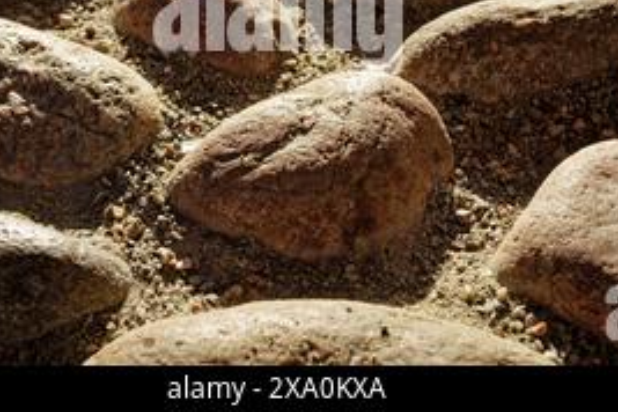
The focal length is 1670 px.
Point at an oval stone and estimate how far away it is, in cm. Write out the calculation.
Position in the image: (311, 341)
Opposite edges: (107, 346), (542, 359)
Apparent size = √((542 - 107)² + (359 - 346)²) = 435 px
Real size ≈ 14.5 cm
Depth = focal length · real size / apparent size = 1670 · 14.5 / 435 = 55.7 cm
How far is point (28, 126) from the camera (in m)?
0.63
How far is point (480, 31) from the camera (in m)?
0.66
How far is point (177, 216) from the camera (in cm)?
62.3
